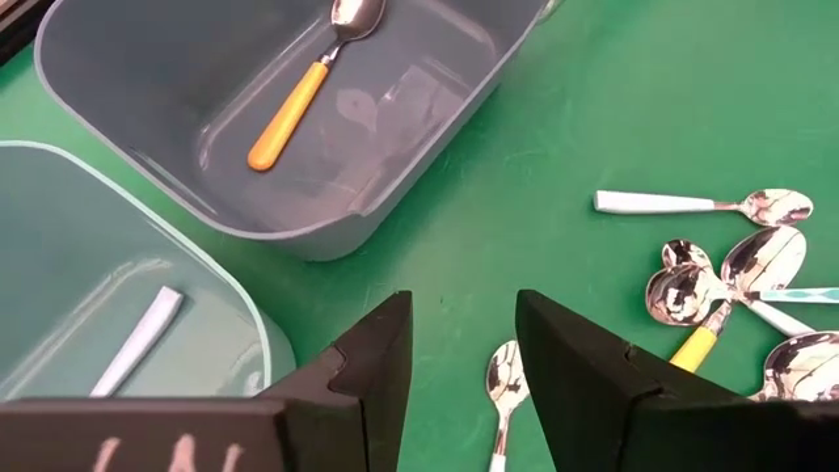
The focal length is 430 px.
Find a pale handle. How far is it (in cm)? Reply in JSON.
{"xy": [612, 202], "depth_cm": 30.3}
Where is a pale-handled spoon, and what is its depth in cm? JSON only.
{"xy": [776, 207], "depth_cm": 30.4}
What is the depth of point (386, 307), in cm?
9.3
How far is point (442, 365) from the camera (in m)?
0.28
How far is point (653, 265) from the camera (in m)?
0.30
